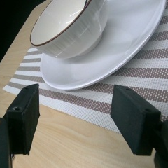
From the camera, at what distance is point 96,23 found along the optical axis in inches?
6.88

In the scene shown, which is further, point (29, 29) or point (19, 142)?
point (29, 29)

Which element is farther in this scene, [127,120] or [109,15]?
[109,15]

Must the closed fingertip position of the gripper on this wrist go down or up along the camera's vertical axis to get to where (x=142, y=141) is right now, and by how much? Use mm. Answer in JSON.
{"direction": "down", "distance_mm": 19}

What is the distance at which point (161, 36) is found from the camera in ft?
0.57

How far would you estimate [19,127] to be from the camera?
6.8cm

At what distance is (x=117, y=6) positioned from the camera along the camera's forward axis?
0.24m

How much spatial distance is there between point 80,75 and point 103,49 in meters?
0.04

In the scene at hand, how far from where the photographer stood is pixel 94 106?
17.7 cm

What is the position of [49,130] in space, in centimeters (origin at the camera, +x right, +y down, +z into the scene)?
(-4.6, 6.3, 19.9)

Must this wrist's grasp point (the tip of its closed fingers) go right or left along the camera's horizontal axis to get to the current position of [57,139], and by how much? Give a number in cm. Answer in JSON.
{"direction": "left", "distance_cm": 2.5}

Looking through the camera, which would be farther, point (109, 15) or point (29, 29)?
point (29, 29)

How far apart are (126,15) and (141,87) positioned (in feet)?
0.37

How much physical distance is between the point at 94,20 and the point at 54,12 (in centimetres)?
9.9

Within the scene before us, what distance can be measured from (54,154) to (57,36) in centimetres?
13.5

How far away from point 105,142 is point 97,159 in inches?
0.71

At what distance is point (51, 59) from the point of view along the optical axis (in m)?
0.26

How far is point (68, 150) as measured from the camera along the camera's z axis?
16.8cm

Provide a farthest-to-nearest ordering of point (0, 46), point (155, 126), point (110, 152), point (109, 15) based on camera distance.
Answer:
point (0, 46) → point (109, 15) → point (110, 152) → point (155, 126)

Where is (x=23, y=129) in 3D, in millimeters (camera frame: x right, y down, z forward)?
(-29, 22, 69)

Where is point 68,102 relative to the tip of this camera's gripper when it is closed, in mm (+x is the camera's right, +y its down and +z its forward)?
(-12, 16, 90)

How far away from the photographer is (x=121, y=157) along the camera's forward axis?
0.14 metres

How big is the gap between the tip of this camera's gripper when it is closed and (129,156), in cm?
7.2

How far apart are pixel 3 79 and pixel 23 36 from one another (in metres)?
0.16

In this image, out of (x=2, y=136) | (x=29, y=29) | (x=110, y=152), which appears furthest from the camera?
(x=29, y=29)

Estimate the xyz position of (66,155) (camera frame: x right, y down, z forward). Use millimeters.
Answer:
(-19, 79, 166)

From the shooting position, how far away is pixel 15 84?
333 mm
